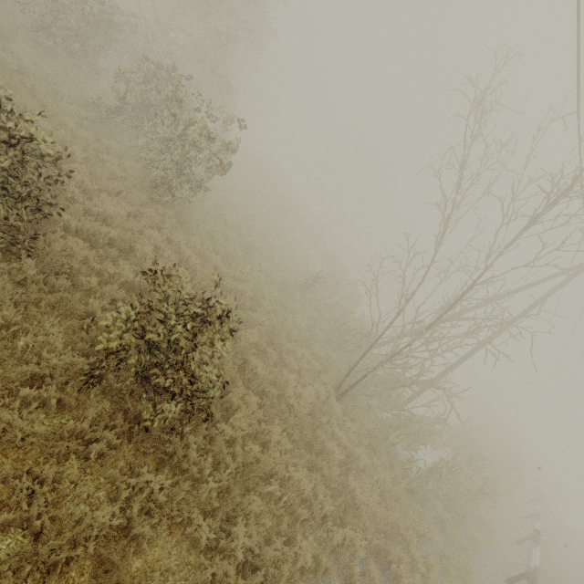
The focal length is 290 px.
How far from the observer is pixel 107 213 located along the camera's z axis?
25.6 feet

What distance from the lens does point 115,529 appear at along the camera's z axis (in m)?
3.58

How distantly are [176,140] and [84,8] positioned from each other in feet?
27.5

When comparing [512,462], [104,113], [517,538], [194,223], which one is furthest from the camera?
[512,462]

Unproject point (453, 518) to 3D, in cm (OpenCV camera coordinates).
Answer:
(589, 829, 1068)

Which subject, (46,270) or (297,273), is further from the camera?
(297,273)

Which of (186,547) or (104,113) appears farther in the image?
(104,113)

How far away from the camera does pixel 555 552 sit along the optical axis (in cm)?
1725

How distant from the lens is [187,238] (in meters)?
10.6

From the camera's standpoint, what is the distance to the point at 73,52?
1313cm

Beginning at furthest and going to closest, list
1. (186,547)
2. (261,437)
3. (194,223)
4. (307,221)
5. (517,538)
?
1. (307,221)
2. (517,538)
3. (194,223)
4. (261,437)
5. (186,547)

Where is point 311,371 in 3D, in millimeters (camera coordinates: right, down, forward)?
(713, 2901, 10609)

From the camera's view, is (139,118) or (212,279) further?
(139,118)

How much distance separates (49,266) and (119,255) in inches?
83.8

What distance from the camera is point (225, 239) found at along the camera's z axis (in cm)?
1303

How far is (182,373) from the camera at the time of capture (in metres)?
4.09

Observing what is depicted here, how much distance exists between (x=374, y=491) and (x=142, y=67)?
18011 millimetres

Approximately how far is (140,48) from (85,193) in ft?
47.5

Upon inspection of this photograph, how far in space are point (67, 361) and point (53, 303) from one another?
1.64 metres

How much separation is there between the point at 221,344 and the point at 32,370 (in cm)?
269

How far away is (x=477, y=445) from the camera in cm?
1817

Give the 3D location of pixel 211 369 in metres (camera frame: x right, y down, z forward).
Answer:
(-1.29, 1.24, 4.68)
